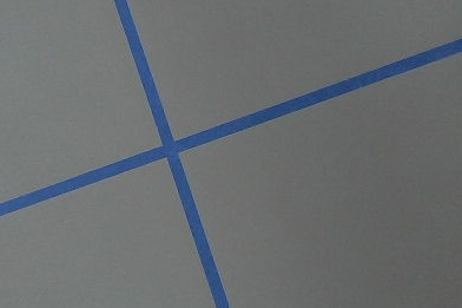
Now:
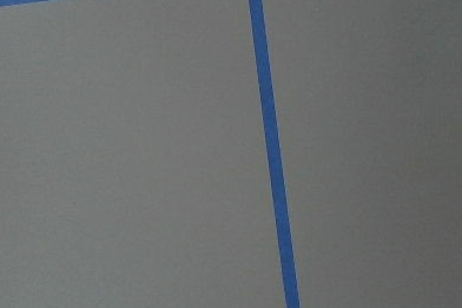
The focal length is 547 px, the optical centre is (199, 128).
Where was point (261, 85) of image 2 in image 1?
[202, 257]
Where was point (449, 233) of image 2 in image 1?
out of view
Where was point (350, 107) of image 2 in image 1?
[290, 262]
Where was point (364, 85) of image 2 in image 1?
[298, 238]
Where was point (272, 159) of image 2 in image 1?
out of view
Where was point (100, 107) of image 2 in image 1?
out of view
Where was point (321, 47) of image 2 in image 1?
[250, 210]
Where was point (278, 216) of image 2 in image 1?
out of view
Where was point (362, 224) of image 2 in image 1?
out of view
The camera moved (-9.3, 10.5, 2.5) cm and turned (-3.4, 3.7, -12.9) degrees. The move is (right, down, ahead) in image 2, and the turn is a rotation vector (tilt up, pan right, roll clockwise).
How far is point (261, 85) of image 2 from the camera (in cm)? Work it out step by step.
In image 1: (202, 257)
Lens distortion: small
With the camera's turn undone = (202, 257) rotated by (3.4, -3.7, 12.9) degrees = (142, 217)
Parallax in y = 217 - 85 = 132 px
Pixels from centre = 217 - 128 = 89 px
Depth = (focal length * move down - pixels from centre * move ahead) / parallax = (547 * 10.5 - 89 * 2.5) / 132 = (5743.5 - 222.5) / 132 = 5521 / 132 = 41.8 cm
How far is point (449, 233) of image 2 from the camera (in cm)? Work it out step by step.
In image 1: out of view, so can't triangulate
Estimated depth ~ 40.3 cm
